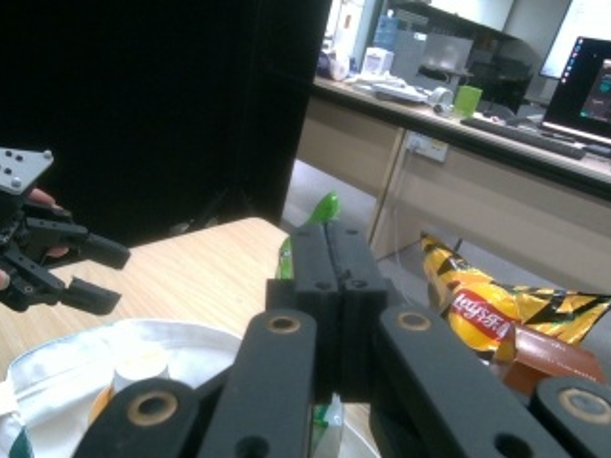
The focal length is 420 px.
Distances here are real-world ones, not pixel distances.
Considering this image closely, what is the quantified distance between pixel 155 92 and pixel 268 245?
35.25 inches

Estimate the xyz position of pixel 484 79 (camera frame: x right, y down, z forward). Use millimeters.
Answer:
(1827, -1540, 4340)

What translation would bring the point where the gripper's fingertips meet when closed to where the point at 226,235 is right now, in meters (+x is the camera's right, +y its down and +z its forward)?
(-0.140, 0.005, 0.598)

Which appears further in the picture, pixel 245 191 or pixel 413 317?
pixel 245 191

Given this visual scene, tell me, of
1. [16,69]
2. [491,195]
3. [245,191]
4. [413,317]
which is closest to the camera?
[413,317]

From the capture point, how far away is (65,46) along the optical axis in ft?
3.615

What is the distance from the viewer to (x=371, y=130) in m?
1.787

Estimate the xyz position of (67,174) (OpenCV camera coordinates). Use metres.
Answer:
(-0.731, -0.167, 1.238)

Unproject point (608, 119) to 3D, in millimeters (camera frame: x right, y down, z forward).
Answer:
(1116, -406, 1579)

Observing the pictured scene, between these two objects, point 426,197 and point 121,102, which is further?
point 426,197

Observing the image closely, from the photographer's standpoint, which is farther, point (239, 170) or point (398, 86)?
point (398, 86)

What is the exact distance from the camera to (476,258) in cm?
218.5

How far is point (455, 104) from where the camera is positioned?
68.75 inches

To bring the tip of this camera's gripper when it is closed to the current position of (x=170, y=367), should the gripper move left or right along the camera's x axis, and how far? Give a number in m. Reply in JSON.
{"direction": "left", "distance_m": 0.113}

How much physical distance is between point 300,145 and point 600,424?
207.2cm

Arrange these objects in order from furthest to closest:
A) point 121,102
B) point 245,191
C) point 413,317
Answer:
point 245,191 → point 121,102 → point 413,317

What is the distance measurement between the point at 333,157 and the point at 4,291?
1.744m

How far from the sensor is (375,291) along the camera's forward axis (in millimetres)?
79

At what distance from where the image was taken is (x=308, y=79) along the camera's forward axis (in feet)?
4.559

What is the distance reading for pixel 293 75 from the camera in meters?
1.420

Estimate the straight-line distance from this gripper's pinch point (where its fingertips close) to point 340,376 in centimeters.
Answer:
3.8

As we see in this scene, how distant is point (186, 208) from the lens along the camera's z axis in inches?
63.86

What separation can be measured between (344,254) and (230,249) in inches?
23.53

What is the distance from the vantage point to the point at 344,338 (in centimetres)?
8.0

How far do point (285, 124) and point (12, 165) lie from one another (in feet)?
4.100

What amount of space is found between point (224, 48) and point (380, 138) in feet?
2.382

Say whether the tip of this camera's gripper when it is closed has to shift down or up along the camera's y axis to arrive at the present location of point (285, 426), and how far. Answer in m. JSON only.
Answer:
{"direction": "down", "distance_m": 0.017}
